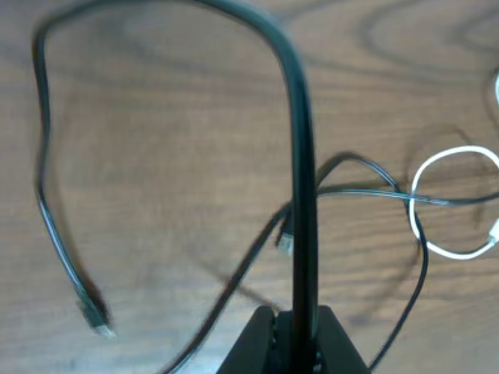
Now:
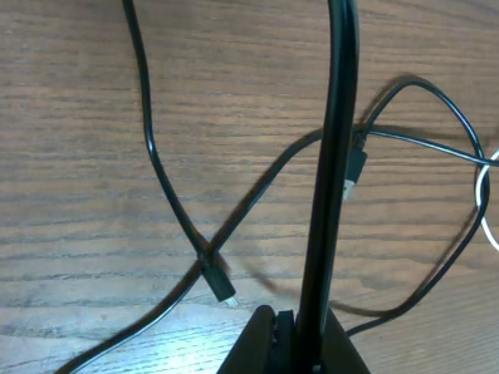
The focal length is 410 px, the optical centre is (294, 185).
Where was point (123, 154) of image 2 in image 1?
[143, 237]
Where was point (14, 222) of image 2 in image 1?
[59, 301]
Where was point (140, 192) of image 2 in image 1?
[157, 266]
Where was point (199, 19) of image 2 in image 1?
[193, 124]
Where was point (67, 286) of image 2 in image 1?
[103, 350]
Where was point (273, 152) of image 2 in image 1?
[261, 222]
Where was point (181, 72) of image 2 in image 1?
[183, 166]
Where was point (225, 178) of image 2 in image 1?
[225, 248]
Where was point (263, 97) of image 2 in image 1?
[249, 177]
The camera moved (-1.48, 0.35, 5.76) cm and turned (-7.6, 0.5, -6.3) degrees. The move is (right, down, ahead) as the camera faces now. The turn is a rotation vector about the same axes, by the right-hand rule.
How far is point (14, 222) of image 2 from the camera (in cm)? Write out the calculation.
Same point in image 1: (59, 301)
Lens distortion: small
Without the rotation = (59, 301) rotated by (7.6, -0.5, 6.3) degrees = (52, 219)
Shift in x = 52 - 14 = 38 px
Pixels from centre = 52 - 294 = -242 px
Depth = (focal length * move right - pixels from centre * move ahead) / shift = (410 * (-1.48) - (-242) * 5.76) / 38 = (-606.8 - (-1393.92)) / 38 = 787.12 / 38 = 20.7 cm
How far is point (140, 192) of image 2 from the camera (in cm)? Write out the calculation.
Same point in image 1: (157, 266)
Lens distortion: small
Without the rotation = (157, 266) rotated by (7.6, -0.5, 6.3) degrees = (150, 195)
Shift in x = 150 - 140 = 10 px
Pixels from centre = 150 - 294 = -144 px
Depth = (focal length * move right - pixels from centre * move ahead) / shift = (410 * (-1.48) - (-144) * 5.76) / 10 = (-606.8 - (-829.44)) / 10 = 222.64 / 10 = 22.3 cm
